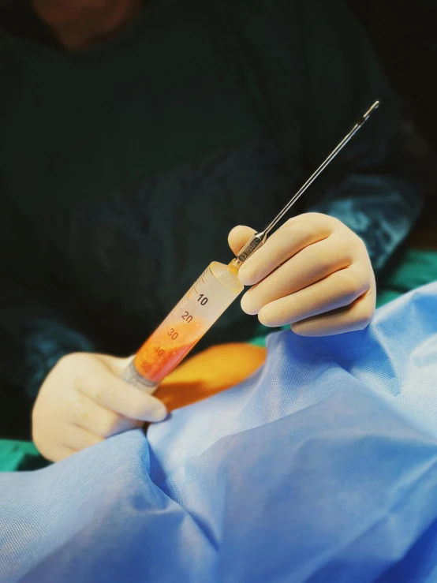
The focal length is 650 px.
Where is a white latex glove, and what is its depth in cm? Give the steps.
Location: (309, 276)
Edges: (232, 249), (375, 297)
Span in the image = √((375 - 232)² + (297 - 249)²) = 151 px
Real span ≈ 11.0 cm
Distance from the camera = focal length · real span / span in the image = 650 · 11.0 / 151 = 47.4 cm
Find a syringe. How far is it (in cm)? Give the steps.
Location: (207, 300)
Edges: (133, 383), (377, 101)
Span in the image = √((377 - 133)² + (383 - 101)²) = 373 px
Real span ≈ 29.8 cm
Distance from the camera = focal length · real span / span in the image = 650 · 29.8 / 373 = 51.9 cm
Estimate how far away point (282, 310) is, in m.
0.469
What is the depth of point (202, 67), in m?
0.748
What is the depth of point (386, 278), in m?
0.732
